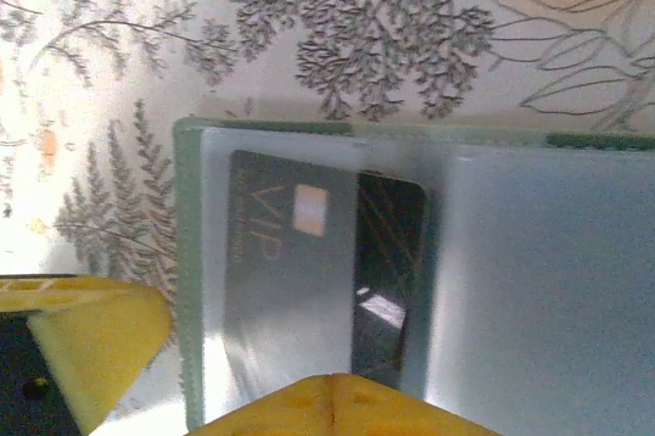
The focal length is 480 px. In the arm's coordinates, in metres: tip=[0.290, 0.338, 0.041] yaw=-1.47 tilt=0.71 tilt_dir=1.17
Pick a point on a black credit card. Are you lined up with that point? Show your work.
Black credit card: pixel (388, 280)
Going straight down, the gripper lands at: (380, 367)
Error right in the image ≈ 0.002 m
Error up in the image ≈ 0.021 m
Image right, in the arm's axes = (cos(yaw), sin(yaw)) = (cos(-1.47), sin(-1.47)) = (0.101, -0.995)
Image up, in the arm's axes = (-sin(yaw), cos(yaw)) = (0.995, 0.101)
Move = error right × image right + error up × image up = 0.002 × (0.101, -0.995) + 0.021 × (0.995, 0.101) = (0.021, 0.000) m
Target = tip + move = (0.290, 0.338) + (0.021, 0.000) = (0.311, 0.338) m
Distance to move = √(0.021² + 0.000²) = 0.021 m
Lined up (within 0.02 m)? 0.021 ≥ 0.02, so no
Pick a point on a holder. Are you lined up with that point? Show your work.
Holder: pixel (190, 269)
Going straight down, the gripper lands at: (380, 367)
Error right in the image ≈ -0.077 m
Error up in the image ≈ 0.012 m
Image right, in the arm's axes = (cos(yaw), sin(yaw)) = (cos(-1.47), sin(-1.47)) = (0.101, -0.995)
Image up, in the arm's axes = (-sin(yaw), cos(yaw)) = (0.995, 0.101)
Move = error right × image right + error up × image up = -0.077 × (0.101, -0.995) + 0.012 × (0.995, 0.101) = (0.004, 0.078) m
Target = tip + move = (0.290, 0.338) + (0.004, 0.078) = (0.294, 0.416) m
Distance to move = √(0.004² + 0.078²) = 0.078 m
Lined up (within 0.02 m)? 0.078 ≥ 0.02, so no
